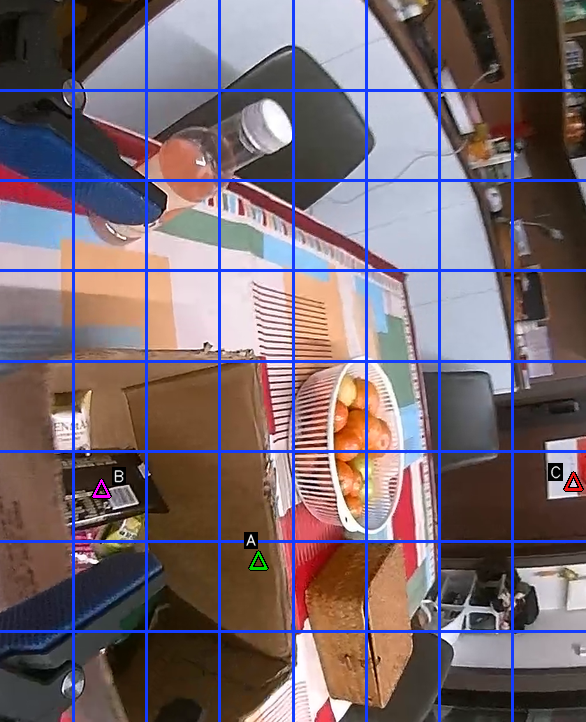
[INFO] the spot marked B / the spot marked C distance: 245.2 cm
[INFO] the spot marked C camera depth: 195.0 cm
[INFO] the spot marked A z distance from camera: 27.3 cm
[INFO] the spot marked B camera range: 27.5 cm
